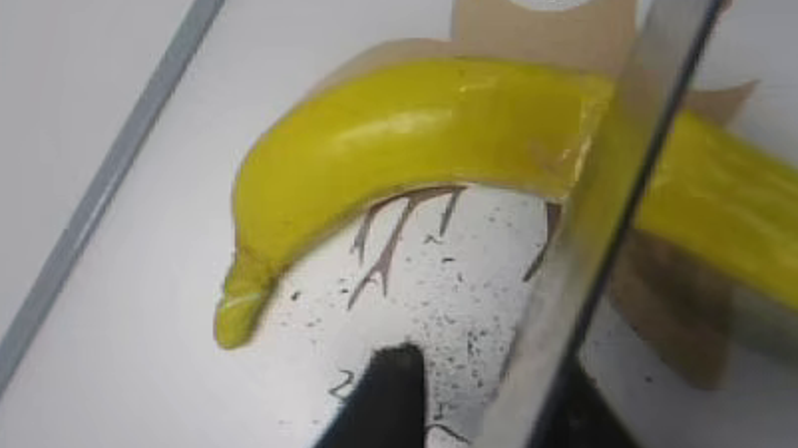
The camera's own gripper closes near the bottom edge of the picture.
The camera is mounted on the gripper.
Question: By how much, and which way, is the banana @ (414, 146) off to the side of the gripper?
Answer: left by 1.4 cm

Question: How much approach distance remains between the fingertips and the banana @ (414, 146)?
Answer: 13.1 cm

